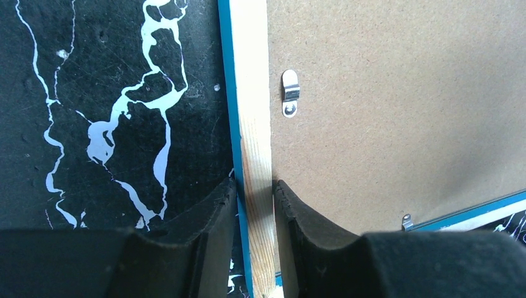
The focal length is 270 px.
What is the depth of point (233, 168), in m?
0.15
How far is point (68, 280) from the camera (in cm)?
3.0
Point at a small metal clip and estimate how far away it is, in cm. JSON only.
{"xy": [291, 84], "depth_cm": 12.5}
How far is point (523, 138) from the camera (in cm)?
21.1
